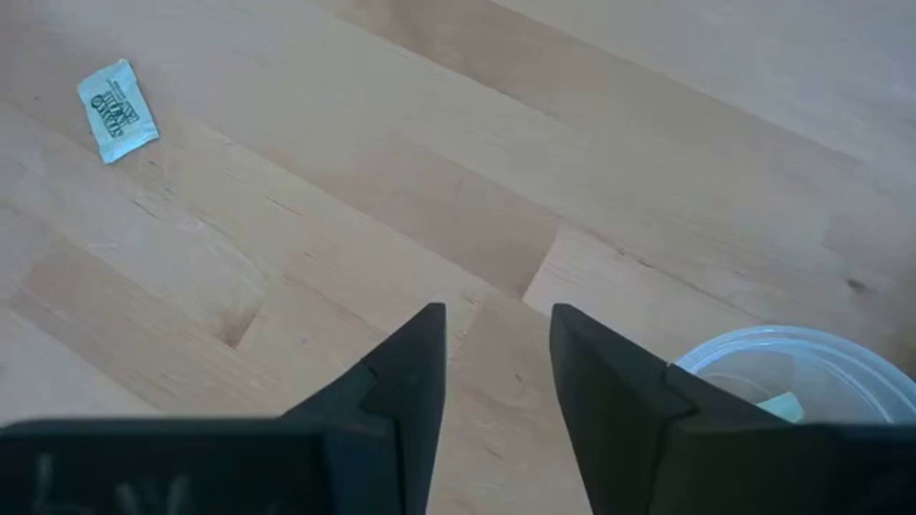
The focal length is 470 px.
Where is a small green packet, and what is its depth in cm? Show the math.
Pixel: (119, 115)
Edge pixels: (91, 121), (144, 99)
Size in pixels = sqrt((144 - 91)**2 + (121 - 99)**2) = 57 px
Actual size ~ 3.4 cm
Depth = focal length * actual size / size in pixels = 470 * 3.4 / 57 = 28.0 cm
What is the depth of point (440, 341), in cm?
9.1
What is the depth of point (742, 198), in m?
0.231
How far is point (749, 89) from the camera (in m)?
0.242
